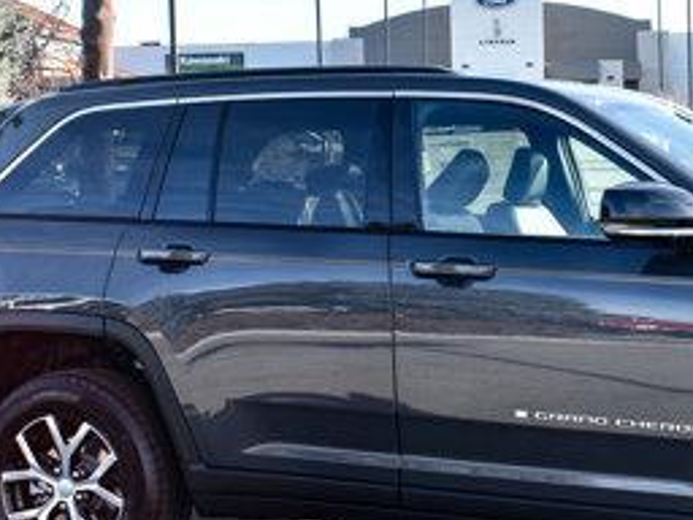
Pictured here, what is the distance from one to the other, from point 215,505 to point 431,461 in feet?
2.98

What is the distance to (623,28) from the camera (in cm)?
6433

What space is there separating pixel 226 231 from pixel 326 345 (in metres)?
0.60

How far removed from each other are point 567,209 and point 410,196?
1.85ft

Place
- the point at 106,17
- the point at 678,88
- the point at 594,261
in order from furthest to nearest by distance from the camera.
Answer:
the point at 678,88
the point at 106,17
the point at 594,261

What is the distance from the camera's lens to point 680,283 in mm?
4200

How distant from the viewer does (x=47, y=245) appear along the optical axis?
5.35m

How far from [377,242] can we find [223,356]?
27.3 inches

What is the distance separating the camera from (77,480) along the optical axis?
17.3 feet

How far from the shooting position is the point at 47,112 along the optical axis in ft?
18.4

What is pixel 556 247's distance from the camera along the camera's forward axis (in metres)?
4.44

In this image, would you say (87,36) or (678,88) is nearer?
(87,36)

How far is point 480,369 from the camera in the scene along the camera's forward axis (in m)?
4.50

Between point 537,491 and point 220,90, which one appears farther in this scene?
point 220,90

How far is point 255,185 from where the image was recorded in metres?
5.07

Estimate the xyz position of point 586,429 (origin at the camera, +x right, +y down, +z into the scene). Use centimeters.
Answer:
(76, 54, 434)

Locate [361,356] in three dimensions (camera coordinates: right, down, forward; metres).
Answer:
(0.05, 0.32, 4.70)

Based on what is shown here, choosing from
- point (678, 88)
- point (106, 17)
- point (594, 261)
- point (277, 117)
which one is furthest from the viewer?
point (678, 88)

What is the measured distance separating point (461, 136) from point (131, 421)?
1572mm

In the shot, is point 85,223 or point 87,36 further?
point 87,36

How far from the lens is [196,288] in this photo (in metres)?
5.00

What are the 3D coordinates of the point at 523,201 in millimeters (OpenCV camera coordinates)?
(595, -195, 4606)

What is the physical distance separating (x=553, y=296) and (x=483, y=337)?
276mm
